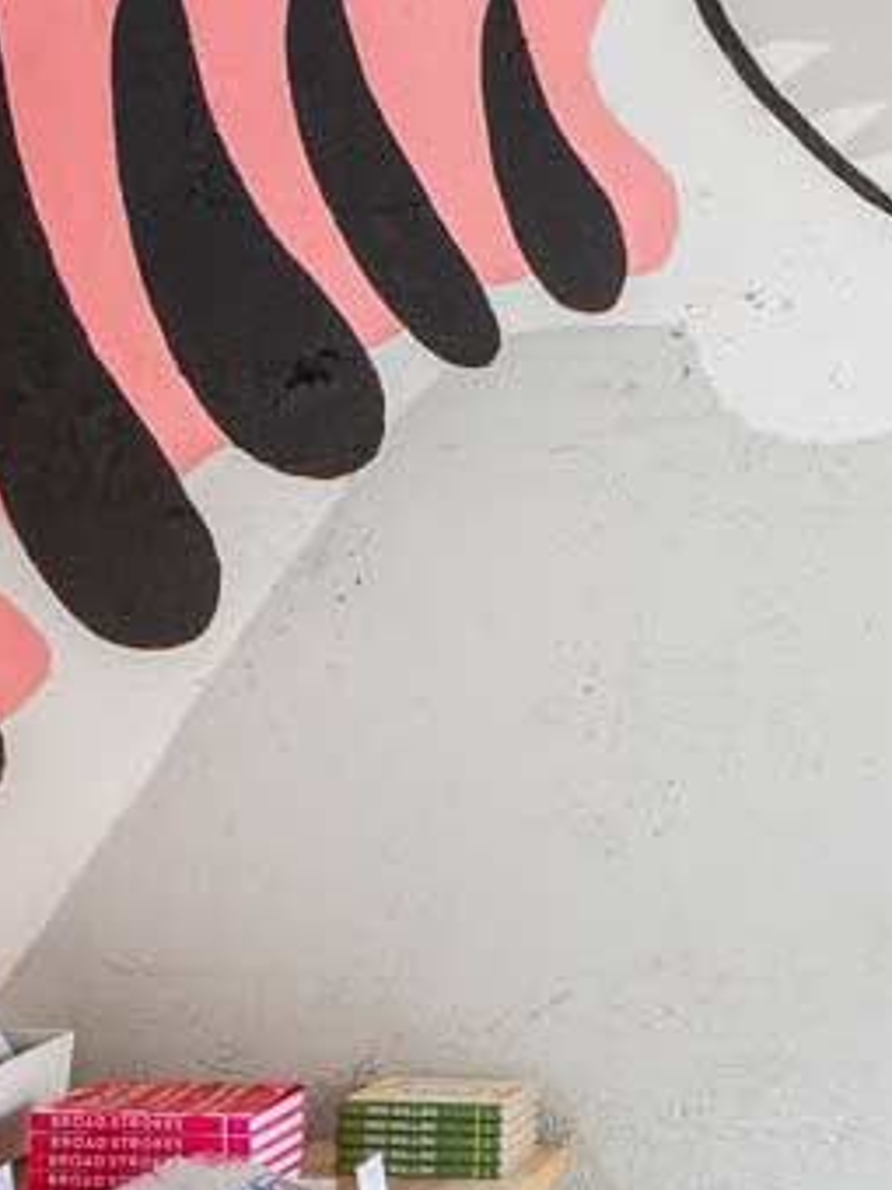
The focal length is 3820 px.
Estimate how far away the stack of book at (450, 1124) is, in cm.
413.7
